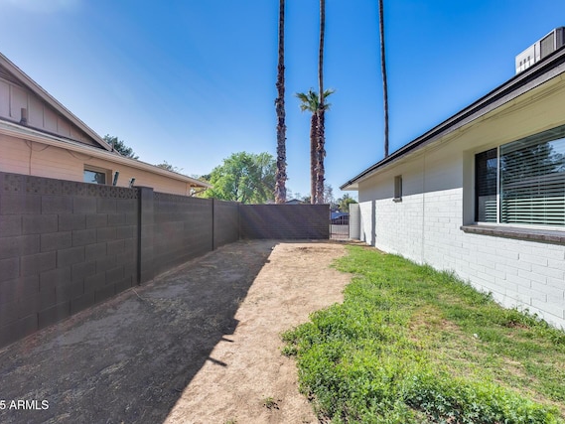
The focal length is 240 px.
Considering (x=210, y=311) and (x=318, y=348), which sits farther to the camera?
(x=210, y=311)

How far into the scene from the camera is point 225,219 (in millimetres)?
10157

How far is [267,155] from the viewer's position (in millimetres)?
35934

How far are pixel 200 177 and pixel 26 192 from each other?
4166 centimetres

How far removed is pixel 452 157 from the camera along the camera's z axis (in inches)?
183

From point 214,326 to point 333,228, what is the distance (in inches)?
560

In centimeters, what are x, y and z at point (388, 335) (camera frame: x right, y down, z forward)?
(114, 131, 248)

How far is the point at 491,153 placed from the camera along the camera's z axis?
3884 mm

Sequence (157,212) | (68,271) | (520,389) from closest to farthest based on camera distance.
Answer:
(520,389), (68,271), (157,212)

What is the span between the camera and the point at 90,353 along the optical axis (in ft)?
8.01

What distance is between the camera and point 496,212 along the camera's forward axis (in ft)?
12.3

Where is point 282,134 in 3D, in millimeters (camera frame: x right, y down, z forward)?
(42, -4117, 12682)

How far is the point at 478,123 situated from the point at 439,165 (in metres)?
1.56

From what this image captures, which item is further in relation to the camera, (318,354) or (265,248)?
(265,248)

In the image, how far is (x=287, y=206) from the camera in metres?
12.1

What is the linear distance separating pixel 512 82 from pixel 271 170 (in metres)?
34.0

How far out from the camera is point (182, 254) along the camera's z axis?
250 inches

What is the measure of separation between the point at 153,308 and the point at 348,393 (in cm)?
302

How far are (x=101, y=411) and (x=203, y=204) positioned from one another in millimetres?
6442

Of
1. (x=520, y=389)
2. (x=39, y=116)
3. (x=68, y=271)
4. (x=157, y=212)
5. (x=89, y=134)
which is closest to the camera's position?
(x=520, y=389)

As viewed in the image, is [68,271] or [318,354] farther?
[68,271]

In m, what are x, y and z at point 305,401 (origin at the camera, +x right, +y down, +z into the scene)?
(0.17, 1.36, 1.70)

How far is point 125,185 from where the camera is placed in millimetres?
7845
